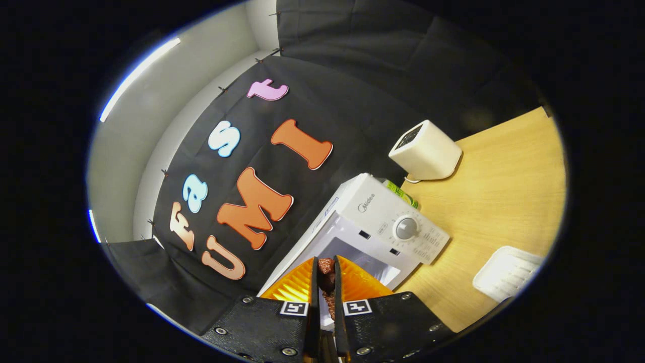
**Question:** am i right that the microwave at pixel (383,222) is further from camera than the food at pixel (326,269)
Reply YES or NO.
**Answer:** YES

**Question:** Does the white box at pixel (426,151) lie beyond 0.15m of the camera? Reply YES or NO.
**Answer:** YES

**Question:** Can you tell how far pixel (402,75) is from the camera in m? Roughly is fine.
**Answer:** 0.55m

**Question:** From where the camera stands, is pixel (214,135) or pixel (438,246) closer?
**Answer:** pixel (438,246)

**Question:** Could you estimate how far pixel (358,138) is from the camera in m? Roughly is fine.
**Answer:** 0.73m

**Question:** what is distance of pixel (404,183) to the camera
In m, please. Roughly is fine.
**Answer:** 0.68m

